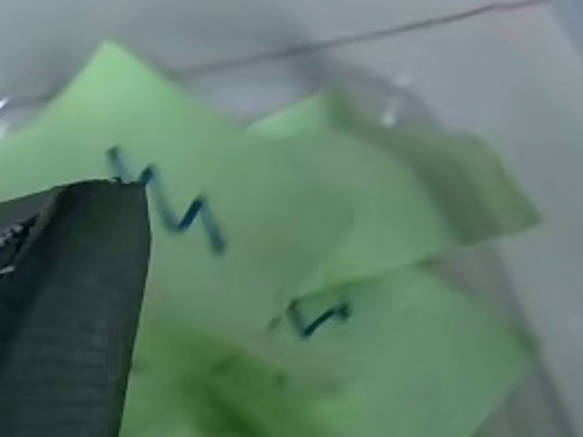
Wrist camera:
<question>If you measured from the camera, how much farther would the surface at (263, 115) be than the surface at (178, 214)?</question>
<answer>approximately 1.4 in</answer>
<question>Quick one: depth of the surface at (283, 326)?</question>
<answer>approximately 7.1 in</answer>
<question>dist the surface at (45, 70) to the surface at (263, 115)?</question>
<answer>approximately 2.2 in</answer>
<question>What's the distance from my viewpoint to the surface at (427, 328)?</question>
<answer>approximately 7.1 in</answer>
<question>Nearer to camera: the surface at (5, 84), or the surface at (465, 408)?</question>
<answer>the surface at (465, 408)</answer>
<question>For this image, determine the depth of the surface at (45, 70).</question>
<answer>approximately 8.7 in</answer>
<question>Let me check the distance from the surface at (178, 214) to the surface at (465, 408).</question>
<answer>approximately 2.8 in</answer>
